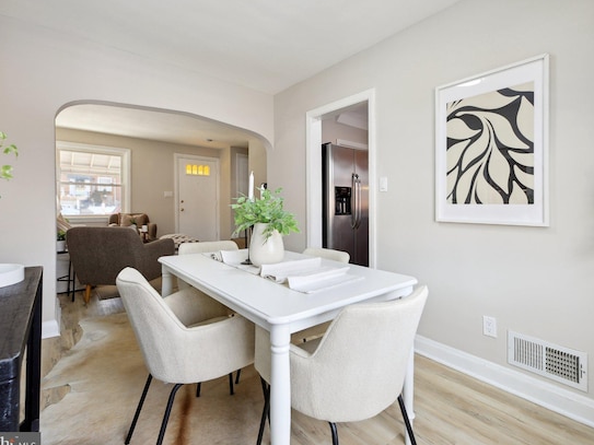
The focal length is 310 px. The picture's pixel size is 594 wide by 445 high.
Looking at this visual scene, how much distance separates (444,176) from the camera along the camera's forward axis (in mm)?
2080

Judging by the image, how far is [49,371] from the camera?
2.12 metres

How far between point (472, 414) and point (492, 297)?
2.24ft

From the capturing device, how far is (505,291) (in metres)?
1.81

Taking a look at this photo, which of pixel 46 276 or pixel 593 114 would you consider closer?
pixel 593 114

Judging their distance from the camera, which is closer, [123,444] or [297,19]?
[123,444]

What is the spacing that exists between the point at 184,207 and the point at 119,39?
4676 mm

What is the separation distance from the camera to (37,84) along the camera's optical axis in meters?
2.60

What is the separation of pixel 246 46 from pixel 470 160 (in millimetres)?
2055

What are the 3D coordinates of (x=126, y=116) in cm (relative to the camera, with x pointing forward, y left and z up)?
(503, 263, 165)

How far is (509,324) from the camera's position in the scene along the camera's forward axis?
1.80 meters

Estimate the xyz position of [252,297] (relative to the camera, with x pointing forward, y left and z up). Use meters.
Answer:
(1.18, 0.16, -0.28)

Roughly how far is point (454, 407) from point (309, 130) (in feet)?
8.71

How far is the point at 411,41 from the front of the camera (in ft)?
7.54

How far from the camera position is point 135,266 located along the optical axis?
343 cm

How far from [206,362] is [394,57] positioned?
246 centimetres

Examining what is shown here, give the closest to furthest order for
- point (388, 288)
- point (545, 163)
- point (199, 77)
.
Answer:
point (388, 288)
point (545, 163)
point (199, 77)

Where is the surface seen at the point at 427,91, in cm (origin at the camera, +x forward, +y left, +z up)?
(219, -94, 94)

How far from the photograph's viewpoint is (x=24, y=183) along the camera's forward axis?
8.43ft

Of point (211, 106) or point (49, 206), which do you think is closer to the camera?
point (49, 206)

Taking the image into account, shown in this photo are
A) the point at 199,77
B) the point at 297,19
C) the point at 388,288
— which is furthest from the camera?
the point at 199,77

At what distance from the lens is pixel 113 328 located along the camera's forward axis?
2.85m

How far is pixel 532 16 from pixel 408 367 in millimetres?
2007
